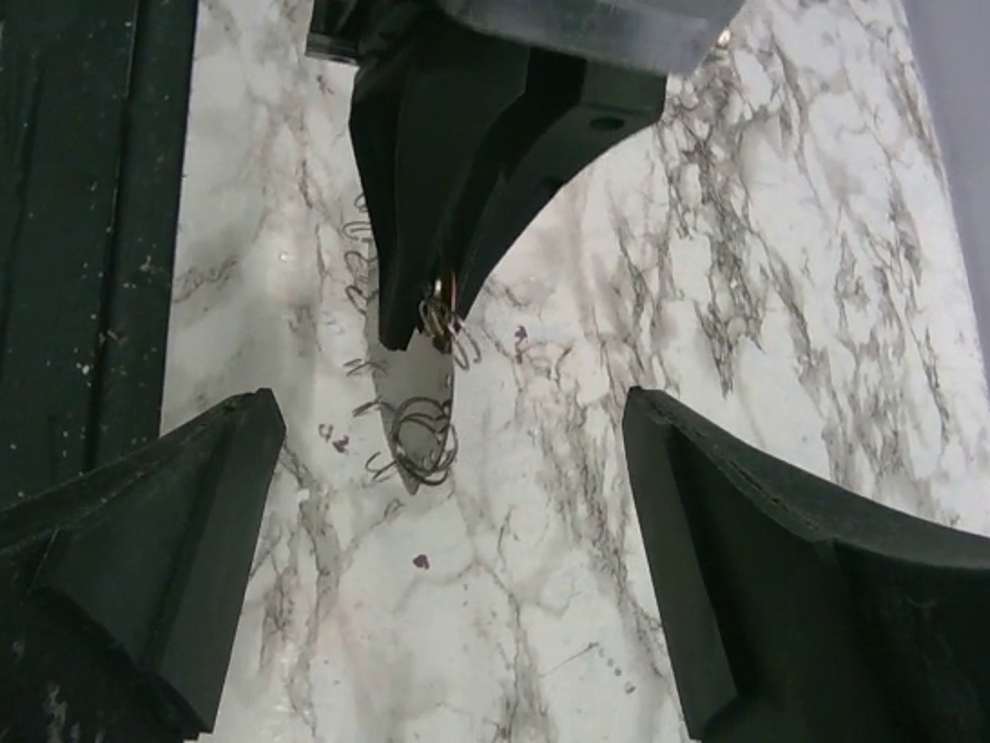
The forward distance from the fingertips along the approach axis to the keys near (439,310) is 0.05 metres.
